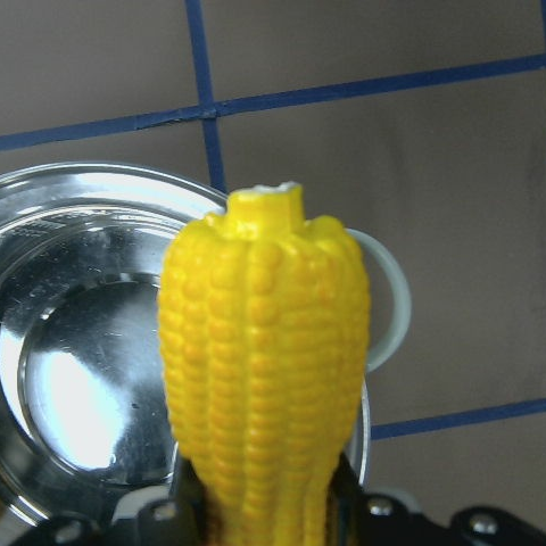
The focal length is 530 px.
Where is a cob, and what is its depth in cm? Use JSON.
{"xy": [264, 292], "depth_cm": 11.7}
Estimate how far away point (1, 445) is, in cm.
31.6
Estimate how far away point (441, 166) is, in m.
0.364
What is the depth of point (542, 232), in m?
0.369
